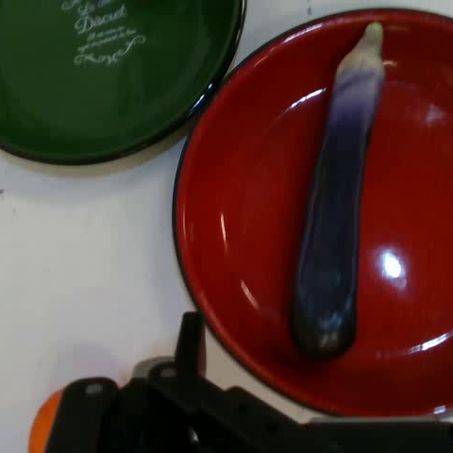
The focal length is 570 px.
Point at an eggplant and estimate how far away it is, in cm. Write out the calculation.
Pixel: (337, 227)
Opposite edges: (319, 358), (353, 46)
Apparent size = √((353 - 319)² + (358 - 46)²) = 314 px
Actual size ≈ 18.9 cm
Distance from the camera = focal length × actual size / apparent size = 570 × 18.9 / 314 = 34.3 cm
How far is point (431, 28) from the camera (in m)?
0.344
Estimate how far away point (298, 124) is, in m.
0.382
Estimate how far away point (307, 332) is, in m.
0.328
